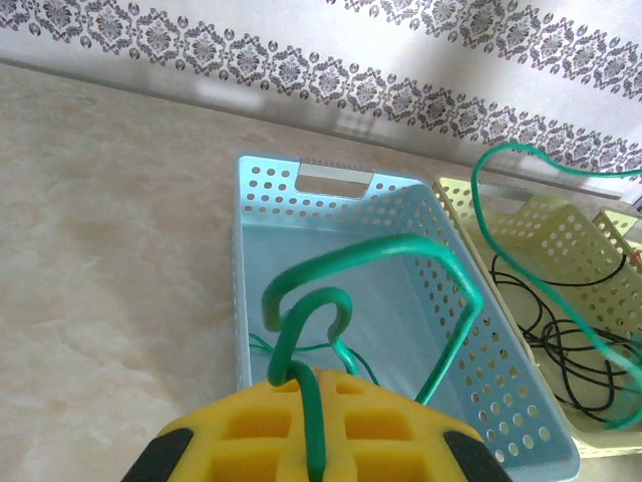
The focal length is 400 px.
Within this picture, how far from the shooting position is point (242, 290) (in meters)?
0.261

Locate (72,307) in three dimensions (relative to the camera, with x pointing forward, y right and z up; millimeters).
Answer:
(305, -189, -49)

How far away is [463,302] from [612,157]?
0.583 metres

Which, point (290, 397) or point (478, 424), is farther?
point (478, 424)

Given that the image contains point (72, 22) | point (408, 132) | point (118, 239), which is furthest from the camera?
point (408, 132)

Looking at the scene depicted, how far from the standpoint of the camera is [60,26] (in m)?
0.499

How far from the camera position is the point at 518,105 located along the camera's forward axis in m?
0.628

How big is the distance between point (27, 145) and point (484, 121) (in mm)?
634

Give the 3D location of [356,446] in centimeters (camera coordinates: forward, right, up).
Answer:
(6.0, 0.6, -3.1)

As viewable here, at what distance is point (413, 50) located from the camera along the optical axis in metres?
0.557

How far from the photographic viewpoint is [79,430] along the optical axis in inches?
9.88

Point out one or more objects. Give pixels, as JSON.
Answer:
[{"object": "blue basket", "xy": [246, 231]}, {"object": "green cable", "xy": [401, 246]}]

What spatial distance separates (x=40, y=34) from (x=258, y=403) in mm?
626

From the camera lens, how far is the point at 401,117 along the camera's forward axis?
628 mm

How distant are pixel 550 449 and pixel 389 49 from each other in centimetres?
50.8

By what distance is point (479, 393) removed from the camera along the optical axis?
32.0 centimetres

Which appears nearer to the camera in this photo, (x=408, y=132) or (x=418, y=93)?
(x=418, y=93)

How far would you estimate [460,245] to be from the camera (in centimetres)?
36.2
